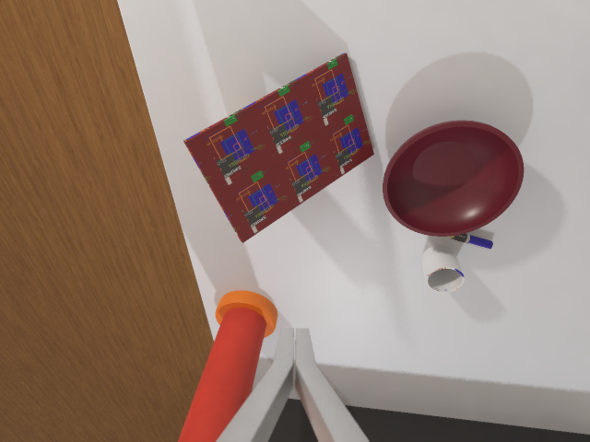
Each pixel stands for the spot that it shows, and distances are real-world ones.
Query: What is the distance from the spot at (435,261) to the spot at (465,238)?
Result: 3.9 centimeters
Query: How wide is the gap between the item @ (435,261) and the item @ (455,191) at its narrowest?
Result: 4.0 centimeters
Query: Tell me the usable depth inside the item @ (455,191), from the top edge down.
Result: 3.2 centimeters
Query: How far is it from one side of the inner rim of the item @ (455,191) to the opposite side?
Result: 11.2 centimeters
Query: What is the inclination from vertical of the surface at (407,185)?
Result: 55°
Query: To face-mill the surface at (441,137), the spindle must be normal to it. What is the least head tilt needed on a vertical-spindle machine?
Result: 34°
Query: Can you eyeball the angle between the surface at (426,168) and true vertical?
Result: 90°
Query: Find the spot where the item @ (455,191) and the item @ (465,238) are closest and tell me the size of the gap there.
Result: 2.8 centimeters
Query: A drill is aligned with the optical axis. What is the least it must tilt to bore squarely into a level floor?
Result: 37°
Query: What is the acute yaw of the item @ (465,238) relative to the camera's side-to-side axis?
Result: 14°
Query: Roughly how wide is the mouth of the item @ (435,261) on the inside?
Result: 3.6 centimeters
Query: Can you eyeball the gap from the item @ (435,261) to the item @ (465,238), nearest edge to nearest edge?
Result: 1.5 centimeters
